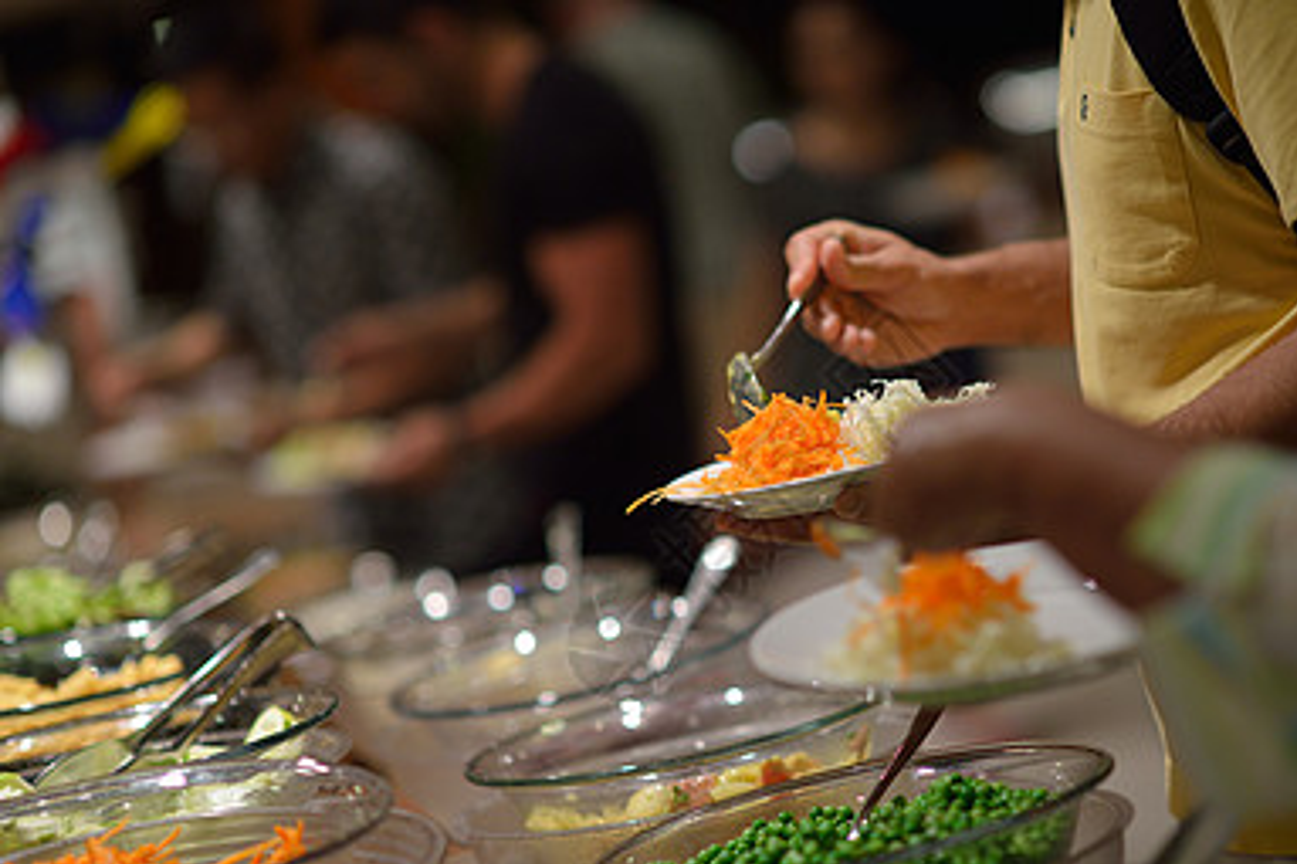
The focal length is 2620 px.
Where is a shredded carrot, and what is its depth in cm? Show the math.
Location: (946, 601)
Opposite edges: (892, 618), (1021, 574)
Size in pixels = √((1021 - 892)² + (618 - 574)²) = 136 px
Real size ≈ 6.7 cm
Depth = focal length · real size / size in pixels = 2620 · 6.7 / 136 = 129.1 cm
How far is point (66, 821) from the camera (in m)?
1.665
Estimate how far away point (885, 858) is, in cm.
145.5
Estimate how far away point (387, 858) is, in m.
1.564
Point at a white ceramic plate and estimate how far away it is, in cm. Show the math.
Location: (1054, 618)
Opposite edges: (753, 652), (1136, 621)
Size in pixels = √((1136 - 753)² + (652 - 621)²) = 384 px
Real size ≈ 19.0 cm
Depth = focal length · real size / size in pixels = 2620 · 19.0 / 384 = 129.6 cm
